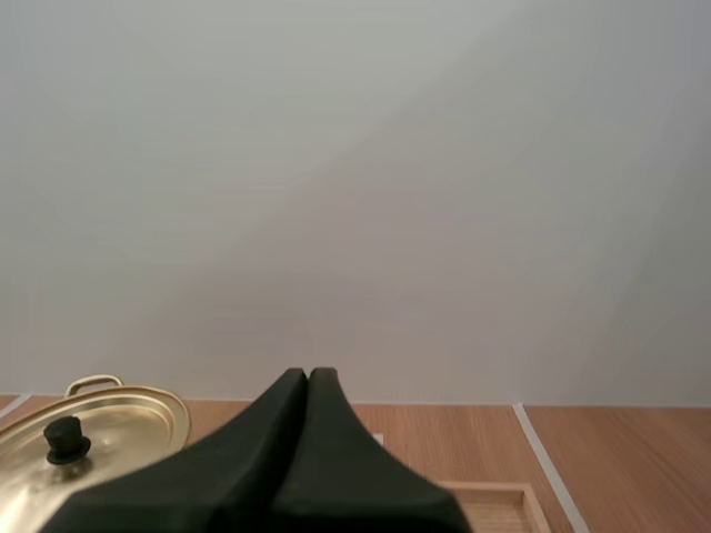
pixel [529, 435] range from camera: 18.0 in
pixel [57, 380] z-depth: 21.3 in
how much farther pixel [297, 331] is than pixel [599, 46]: 4.0 in
